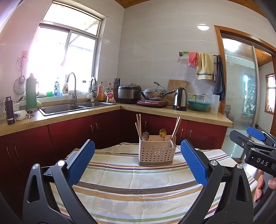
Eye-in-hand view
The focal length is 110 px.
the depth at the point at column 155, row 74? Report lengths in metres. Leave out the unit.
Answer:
1.49
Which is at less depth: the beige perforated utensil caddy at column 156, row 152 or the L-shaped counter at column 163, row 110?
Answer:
beige perforated utensil caddy
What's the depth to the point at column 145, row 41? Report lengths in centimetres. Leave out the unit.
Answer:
148
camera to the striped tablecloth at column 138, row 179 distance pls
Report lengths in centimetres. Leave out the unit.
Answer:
38
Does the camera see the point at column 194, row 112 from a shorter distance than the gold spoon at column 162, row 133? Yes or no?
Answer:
No.
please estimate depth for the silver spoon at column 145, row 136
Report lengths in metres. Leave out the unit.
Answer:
0.49
